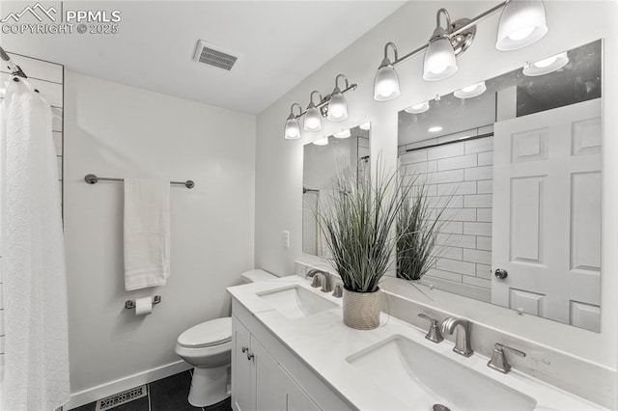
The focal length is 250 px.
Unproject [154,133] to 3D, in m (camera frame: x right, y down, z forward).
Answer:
(-1.21, -0.56, 1.99)

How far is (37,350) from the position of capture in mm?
1148

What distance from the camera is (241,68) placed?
1.67 meters

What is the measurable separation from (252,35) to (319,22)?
14.2 inches

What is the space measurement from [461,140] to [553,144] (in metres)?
0.27

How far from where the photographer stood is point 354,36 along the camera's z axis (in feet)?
4.43

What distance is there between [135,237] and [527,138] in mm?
2246

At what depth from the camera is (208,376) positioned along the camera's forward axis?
68.5 inches

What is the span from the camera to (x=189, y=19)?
124cm

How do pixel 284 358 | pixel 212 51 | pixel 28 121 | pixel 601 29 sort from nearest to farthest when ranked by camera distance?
1. pixel 601 29
2. pixel 284 358
3. pixel 28 121
4. pixel 212 51

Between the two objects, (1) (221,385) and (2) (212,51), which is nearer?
(2) (212,51)

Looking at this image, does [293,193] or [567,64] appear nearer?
[567,64]

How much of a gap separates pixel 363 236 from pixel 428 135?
505 mm

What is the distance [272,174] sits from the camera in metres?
2.16

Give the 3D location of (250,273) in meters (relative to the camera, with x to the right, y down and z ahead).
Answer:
(-0.52, 0.60, 2.24)

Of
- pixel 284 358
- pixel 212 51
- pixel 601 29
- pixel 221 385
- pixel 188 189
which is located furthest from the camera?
pixel 188 189

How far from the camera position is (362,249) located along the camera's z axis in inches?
39.6

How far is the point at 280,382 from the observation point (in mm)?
991

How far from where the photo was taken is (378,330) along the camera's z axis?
1020mm

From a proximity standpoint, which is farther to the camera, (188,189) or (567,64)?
(188,189)

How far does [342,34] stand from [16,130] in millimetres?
1589

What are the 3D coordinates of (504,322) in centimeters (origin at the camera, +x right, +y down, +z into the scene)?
(63, 38, 81)

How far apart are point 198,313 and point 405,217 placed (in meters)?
1.92
